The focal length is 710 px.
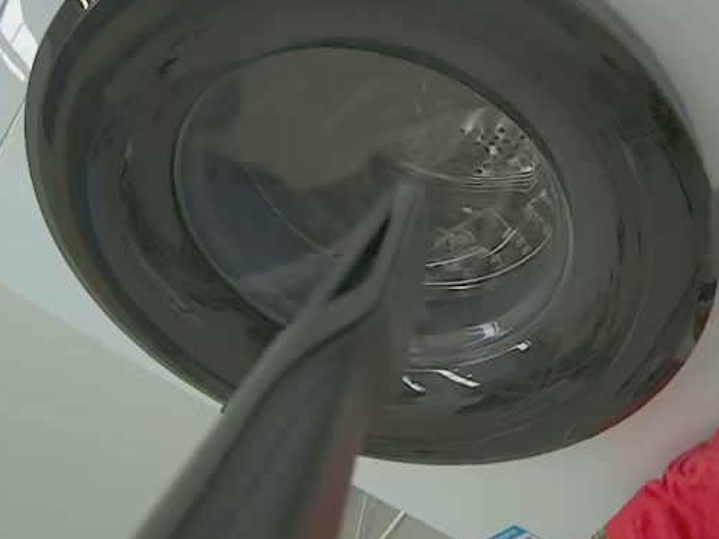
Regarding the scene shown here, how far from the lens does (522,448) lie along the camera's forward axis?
61.6 cm

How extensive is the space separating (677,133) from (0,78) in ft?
1.533

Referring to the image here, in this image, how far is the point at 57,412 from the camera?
1436mm

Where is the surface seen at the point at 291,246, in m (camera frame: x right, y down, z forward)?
(-0.055, -0.021, 0.649)

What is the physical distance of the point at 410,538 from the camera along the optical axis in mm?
1310

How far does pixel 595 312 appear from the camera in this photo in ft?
1.647

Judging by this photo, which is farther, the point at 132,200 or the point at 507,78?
the point at 132,200

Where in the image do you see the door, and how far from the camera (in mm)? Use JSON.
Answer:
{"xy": [291, 132], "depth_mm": 551}

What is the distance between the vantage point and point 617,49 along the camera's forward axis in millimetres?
357

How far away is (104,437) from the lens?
57.20 inches

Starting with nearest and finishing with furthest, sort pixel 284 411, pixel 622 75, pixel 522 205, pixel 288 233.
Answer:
pixel 284 411 < pixel 622 75 < pixel 522 205 < pixel 288 233

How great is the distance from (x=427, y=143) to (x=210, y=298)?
22.4 centimetres

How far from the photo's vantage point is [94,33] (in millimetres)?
463

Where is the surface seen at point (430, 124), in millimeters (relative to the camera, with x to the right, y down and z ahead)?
(49, -105, 524)

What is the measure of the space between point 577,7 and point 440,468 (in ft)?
1.666

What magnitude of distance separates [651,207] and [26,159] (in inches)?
18.16

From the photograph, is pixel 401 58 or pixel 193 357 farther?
pixel 193 357

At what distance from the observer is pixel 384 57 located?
468 millimetres
